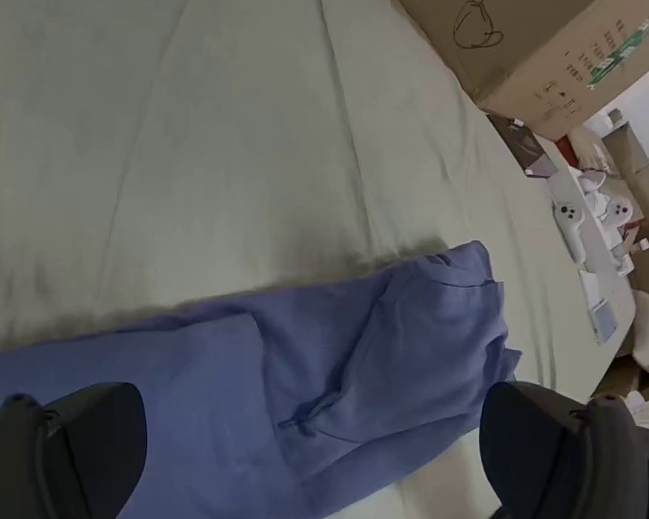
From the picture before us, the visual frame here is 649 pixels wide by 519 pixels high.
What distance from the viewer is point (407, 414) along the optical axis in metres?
0.267

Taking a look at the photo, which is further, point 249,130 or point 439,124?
point 439,124

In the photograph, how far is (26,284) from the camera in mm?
170

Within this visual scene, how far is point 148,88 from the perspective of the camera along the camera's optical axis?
268mm

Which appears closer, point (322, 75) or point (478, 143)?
point (322, 75)

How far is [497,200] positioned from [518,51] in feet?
1.136

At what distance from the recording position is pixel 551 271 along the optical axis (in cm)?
52.0

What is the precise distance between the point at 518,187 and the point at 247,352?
1.888ft

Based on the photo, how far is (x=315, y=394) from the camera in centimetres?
23.8

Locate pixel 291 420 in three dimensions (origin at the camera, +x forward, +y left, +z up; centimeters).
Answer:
(22.4, 2.2, -11.0)

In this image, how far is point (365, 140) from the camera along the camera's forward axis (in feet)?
1.284

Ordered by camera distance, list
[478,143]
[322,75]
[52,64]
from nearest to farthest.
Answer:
[52,64] < [322,75] < [478,143]

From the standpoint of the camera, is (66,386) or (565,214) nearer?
(66,386)

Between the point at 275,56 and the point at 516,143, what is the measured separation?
57.5 cm

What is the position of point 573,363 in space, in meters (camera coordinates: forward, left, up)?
(0.452, -0.391, -0.171)

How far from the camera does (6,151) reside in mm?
184

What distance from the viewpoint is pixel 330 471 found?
0.726 ft

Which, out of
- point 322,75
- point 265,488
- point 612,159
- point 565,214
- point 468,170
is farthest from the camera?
point 612,159

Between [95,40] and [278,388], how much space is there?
14.34 inches

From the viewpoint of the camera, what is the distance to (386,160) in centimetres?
39.5

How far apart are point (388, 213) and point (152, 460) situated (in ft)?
0.992

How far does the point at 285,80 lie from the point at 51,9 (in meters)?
0.293

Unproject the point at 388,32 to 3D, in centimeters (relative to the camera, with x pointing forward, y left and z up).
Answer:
(58.9, -13.0, 44.4)
